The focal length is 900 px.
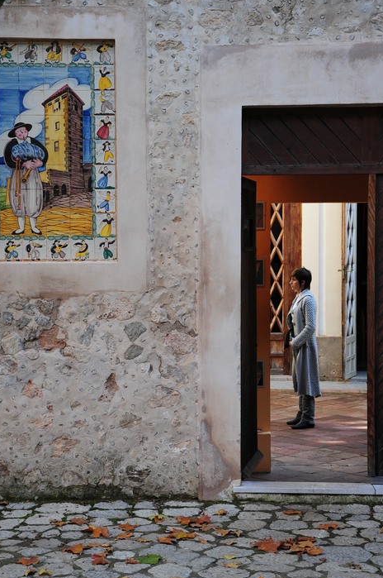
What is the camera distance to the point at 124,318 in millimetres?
6386

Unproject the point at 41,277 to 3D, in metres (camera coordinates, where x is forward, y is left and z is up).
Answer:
(6.41, 1.07, 0.08)

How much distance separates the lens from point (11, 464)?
6402 millimetres

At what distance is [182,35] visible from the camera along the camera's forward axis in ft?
20.7

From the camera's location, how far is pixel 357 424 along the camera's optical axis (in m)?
9.45

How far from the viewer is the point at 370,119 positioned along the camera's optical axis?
21.1 feet

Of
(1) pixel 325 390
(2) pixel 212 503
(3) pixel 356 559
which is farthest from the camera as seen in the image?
(1) pixel 325 390

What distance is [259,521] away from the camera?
582 cm

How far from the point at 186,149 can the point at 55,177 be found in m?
0.97

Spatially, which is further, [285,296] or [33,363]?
[285,296]

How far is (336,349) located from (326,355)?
0.56 feet

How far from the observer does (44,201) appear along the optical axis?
649cm

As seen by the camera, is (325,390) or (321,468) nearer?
(321,468)

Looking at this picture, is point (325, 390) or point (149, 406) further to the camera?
point (325, 390)

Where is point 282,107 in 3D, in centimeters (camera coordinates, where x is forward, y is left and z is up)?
(634, -64, 128)

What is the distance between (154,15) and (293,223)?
6.94m

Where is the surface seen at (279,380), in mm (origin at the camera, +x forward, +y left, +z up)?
(12680, -1235, -1287)

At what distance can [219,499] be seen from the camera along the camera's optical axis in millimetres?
6337

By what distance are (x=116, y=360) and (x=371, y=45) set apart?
2.82 m

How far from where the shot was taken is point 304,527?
5.66 metres

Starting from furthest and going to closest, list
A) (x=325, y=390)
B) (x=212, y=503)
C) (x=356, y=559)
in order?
1. (x=325, y=390)
2. (x=212, y=503)
3. (x=356, y=559)

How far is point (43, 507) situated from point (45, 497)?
20 cm

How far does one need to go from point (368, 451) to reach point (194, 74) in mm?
2966
